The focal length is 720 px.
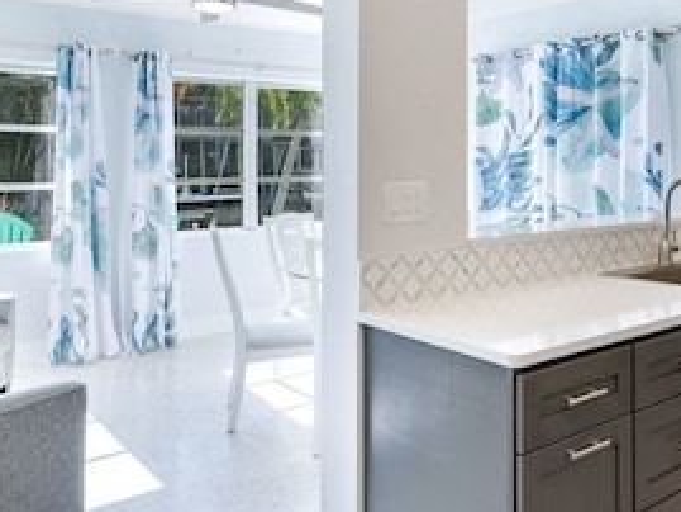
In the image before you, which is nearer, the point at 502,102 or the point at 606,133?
the point at 606,133

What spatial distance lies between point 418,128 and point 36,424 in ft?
4.88

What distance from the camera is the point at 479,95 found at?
214 inches

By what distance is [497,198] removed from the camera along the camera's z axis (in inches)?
205

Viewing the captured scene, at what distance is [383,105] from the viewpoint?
84.2 inches

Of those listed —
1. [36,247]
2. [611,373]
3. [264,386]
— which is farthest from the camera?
[36,247]

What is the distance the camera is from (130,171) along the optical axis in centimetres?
532

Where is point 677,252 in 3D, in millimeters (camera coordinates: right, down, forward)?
(1501, -19, 3101)

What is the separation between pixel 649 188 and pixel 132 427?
10.3 ft

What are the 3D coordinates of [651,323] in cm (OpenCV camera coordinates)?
(84, 18, 191)

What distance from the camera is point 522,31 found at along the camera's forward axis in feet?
16.9

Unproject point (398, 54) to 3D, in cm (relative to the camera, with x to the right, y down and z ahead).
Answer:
(18, -62, 215)

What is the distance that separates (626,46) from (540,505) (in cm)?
333

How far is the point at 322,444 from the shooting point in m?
2.35

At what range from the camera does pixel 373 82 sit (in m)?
2.11

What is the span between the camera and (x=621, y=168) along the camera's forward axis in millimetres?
4342

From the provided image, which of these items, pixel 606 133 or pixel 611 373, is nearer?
pixel 611 373

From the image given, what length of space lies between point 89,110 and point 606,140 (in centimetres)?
347

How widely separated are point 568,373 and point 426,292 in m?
0.63

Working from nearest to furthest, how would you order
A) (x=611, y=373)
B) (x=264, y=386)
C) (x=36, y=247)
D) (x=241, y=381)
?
(x=611, y=373)
(x=241, y=381)
(x=264, y=386)
(x=36, y=247)

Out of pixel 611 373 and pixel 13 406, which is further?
pixel 13 406

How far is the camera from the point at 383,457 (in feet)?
7.03

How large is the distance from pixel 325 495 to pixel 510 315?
0.82 m
